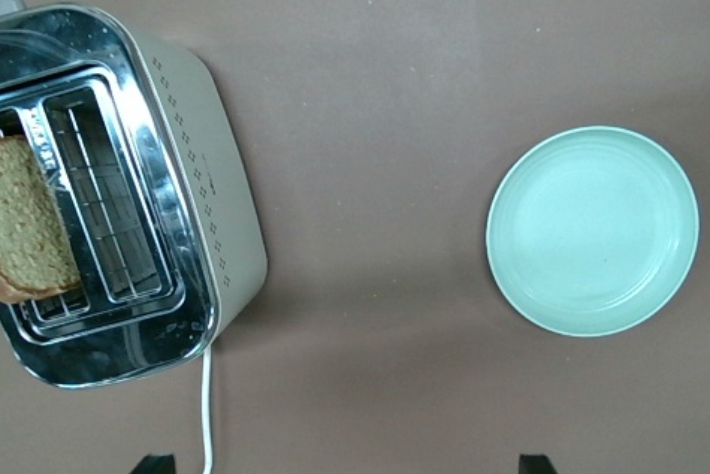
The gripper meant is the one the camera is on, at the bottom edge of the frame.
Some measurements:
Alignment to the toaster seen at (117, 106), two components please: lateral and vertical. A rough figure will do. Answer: 161 mm to the left, 133 mm up
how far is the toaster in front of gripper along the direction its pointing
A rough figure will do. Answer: 215 mm
